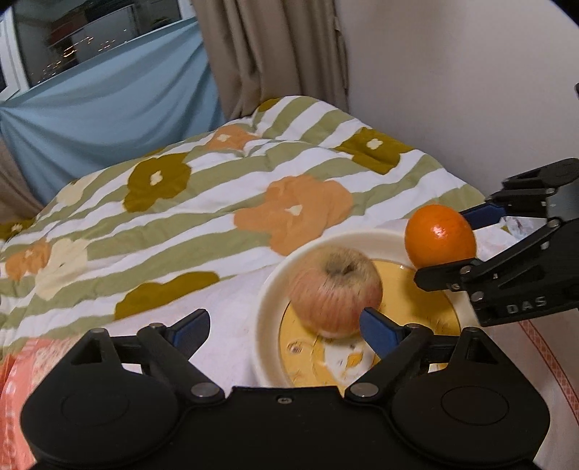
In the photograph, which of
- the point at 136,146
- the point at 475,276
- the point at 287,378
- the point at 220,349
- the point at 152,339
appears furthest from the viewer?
the point at 136,146

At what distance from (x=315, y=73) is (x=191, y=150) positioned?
2.454 feet

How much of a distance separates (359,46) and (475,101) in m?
0.602

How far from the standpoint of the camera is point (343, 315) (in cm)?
17.6

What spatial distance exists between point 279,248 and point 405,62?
863 millimetres

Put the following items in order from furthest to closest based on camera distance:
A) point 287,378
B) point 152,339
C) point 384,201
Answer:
point 384,201, point 287,378, point 152,339

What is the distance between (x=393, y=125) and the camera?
1.011 m

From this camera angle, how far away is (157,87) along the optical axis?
1.000m

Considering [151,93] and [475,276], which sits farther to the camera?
[151,93]

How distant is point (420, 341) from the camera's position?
85mm

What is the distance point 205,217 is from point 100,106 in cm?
95.9

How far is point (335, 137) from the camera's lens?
846 millimetres

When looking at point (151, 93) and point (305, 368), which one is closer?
point (305, 368)

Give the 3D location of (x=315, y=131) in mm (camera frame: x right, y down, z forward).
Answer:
(106, -422, 877)

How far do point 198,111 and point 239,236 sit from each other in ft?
3.132

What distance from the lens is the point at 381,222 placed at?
1.851 ft

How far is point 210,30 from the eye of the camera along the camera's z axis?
30.40 inches

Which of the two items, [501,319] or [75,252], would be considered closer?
[501,319]

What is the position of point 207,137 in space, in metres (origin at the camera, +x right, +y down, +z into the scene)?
(-0.320, -0.475, 1.016)

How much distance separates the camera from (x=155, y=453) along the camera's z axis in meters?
0.036

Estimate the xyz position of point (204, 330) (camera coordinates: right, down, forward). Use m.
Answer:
(-0.045, 0.043, 0.141)

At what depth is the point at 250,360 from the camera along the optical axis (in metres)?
0.215

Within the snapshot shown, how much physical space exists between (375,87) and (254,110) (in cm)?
54.4
